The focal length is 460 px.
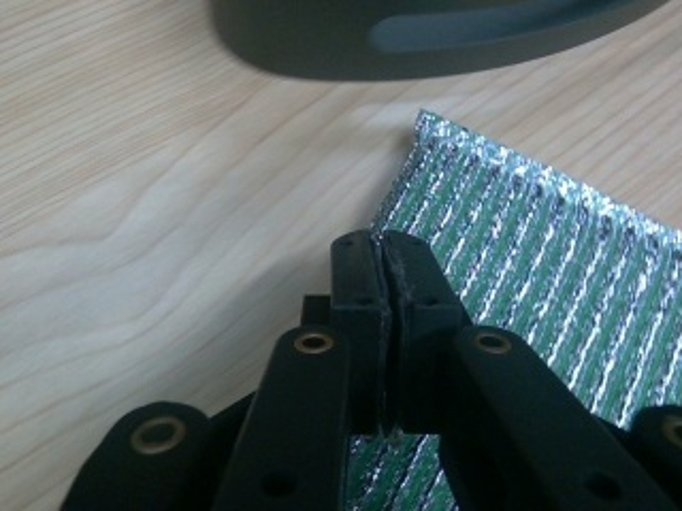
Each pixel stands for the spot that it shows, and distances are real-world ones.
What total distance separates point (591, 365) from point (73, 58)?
167 mm

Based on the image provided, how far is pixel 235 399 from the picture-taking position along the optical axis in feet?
0.382

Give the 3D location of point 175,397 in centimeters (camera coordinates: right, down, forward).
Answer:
(-4.2, 3.6, 11.6)

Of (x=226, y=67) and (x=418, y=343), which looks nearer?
(x=418, y=343)

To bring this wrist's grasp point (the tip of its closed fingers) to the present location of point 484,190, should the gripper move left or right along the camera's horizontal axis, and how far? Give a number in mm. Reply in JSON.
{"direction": "right", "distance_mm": 30}

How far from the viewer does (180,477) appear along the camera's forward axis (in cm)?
5.1

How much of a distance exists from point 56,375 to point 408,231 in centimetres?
9.6

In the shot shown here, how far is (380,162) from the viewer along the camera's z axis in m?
0.138

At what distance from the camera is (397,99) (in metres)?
0.145

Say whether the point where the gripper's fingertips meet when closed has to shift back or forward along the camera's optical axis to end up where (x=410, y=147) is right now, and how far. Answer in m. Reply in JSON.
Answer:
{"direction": "forward", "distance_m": 0.024}

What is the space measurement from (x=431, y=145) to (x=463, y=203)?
18 millimetres

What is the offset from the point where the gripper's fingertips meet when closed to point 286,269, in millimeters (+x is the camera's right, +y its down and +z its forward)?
(-22, -4, 13)

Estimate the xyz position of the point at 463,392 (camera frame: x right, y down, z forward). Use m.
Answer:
(0.018, 0.020, 0.068)

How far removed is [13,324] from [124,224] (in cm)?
3.8

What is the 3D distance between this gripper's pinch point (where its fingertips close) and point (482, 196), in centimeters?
3.7

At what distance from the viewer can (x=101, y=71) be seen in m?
0.140

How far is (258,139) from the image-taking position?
0.450 ft

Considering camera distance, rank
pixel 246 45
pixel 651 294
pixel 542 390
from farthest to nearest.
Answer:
pixel 246 45
pixel 651 294
pixel 542 390

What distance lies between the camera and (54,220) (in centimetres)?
12.6

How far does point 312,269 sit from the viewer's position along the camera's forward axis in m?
0.127

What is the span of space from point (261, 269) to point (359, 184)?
0.124 ft

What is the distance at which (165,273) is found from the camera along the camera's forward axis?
124 mm

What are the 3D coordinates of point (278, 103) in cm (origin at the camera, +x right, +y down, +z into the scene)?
(-1.9, -4.7, 14.1)

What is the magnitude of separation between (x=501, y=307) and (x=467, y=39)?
0.080m

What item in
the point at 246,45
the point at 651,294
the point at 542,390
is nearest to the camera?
the point at 542,390

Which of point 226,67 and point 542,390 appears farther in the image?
point 226,67

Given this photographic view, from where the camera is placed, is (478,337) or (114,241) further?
(114,241)
